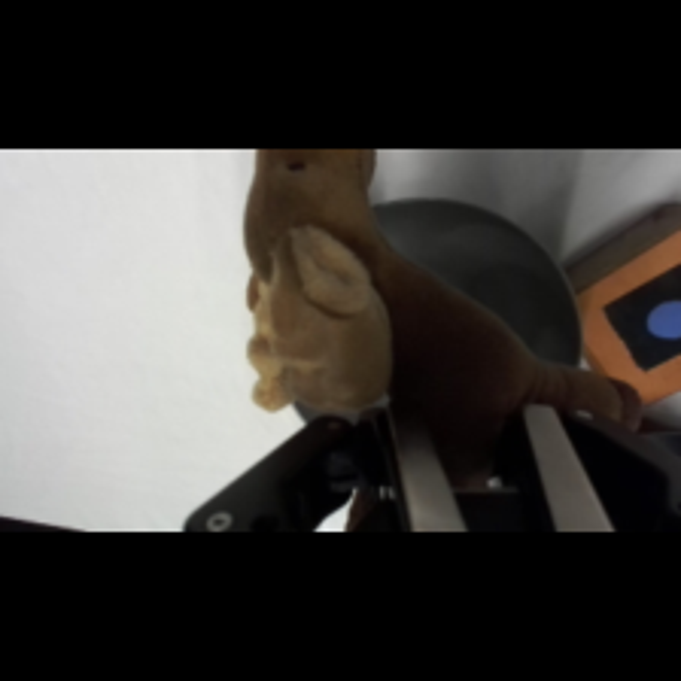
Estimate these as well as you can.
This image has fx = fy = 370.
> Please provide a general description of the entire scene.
A brown plush animal with a smaller tan plush figure at its front is positioned at the jaws of a black and silver gripper. Behind it is a dark grey round dish on a white surface. To the right is an orange object bearing a black panel with a blue circle.
> For the spot at pixel column 65, row 196 and the grey bowl seen at column 509, row 259, which is farther from the camera?
spot at pixel column 65, row 196
> How far into the scene is the spot at pixel column 250, row 515, counting from the camera? Measure in cm.
8.0
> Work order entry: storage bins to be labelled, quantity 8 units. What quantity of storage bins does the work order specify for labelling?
8 units
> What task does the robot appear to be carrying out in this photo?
The gripper appears to be handling a brown plush animal near a dark round dish.
